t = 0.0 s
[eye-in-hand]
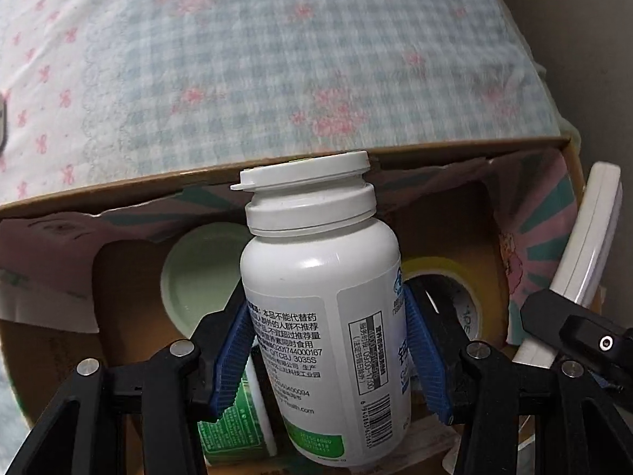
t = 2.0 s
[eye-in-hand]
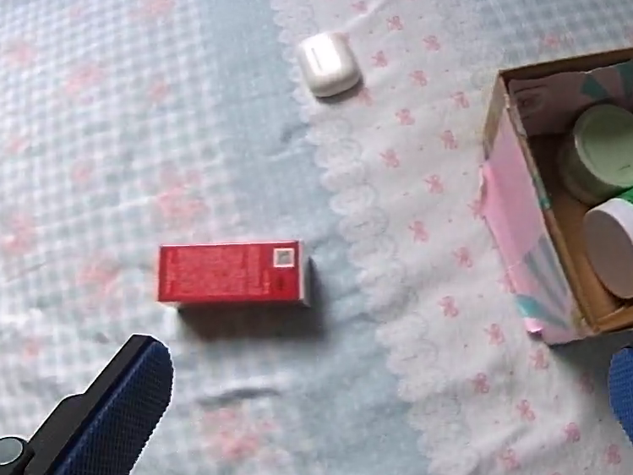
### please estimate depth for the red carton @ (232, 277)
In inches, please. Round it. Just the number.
13

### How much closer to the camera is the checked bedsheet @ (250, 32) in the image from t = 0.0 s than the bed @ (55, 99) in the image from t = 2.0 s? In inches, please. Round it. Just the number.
8

